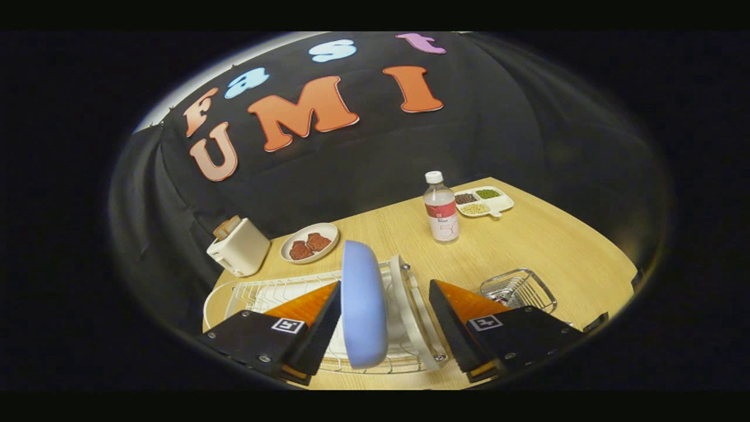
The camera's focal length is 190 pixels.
Tell me the width of the capped bottle in the real world.
A: 59 millimetres
B: 7 millimetres
C: 29 millimetres
D: 14 millimetres
A

distance camera the white dish rack
A: 373 millimetres
B: 219 millimetres
A

